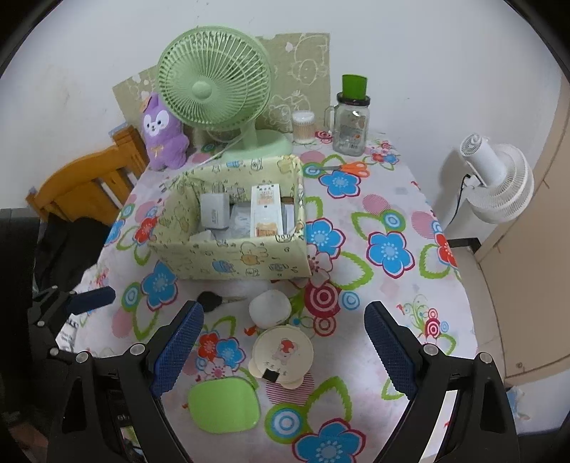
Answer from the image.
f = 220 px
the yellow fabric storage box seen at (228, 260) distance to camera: 10.1 inches
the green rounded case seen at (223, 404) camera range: 8.2 inches
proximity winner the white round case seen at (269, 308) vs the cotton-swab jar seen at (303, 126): the white round case
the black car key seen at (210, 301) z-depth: 11.6 inches
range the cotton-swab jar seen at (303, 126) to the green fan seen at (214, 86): 10.2 inches
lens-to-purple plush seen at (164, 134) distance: 17.4 inches
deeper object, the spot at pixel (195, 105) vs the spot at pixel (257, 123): the spot at pixel (257, 123)
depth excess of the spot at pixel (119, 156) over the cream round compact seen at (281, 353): 10.7 inches
